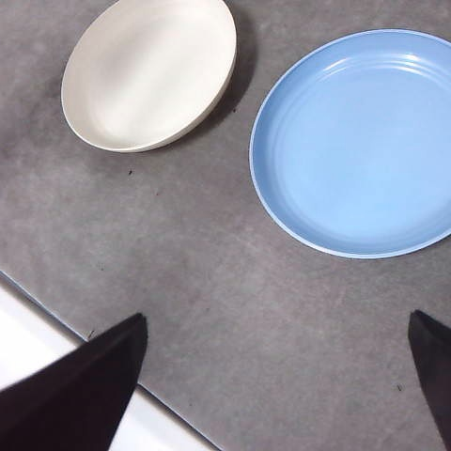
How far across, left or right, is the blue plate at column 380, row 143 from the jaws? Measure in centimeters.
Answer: Maybe 8 centimeters right.
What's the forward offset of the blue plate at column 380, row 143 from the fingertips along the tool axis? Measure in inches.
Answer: Looks like 10 inches.
